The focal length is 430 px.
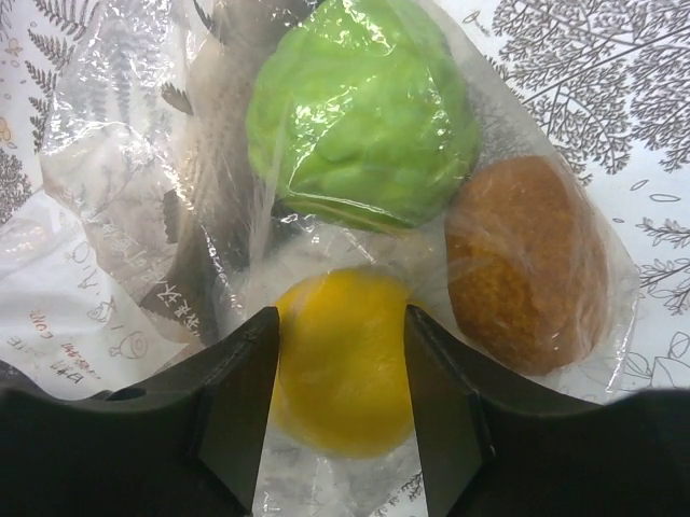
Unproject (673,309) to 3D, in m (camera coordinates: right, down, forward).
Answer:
(0.124, 0.018, 0.159)

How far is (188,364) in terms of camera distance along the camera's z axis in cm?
9.3

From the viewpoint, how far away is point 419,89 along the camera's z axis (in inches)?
5.39

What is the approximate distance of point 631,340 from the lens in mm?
166

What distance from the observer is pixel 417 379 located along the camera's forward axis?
121 millimetres

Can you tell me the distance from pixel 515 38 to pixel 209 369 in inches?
6.31

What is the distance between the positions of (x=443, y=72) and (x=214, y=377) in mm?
120

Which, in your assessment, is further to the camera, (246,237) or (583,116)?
(246,237)

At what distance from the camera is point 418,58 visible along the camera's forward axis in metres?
0.137

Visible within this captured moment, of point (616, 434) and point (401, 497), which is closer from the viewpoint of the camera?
point (616, 434)

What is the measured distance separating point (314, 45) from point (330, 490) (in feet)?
0.721

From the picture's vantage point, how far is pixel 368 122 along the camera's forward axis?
0.447ft

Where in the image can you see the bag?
(128, 163)

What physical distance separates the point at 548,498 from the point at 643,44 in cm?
16.3

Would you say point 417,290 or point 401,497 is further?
point 401,497

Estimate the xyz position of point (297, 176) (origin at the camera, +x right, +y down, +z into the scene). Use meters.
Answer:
(-0.017, -0.030, 0.146)

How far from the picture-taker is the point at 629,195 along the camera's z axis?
6.17 inches

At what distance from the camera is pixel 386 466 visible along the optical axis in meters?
0.218
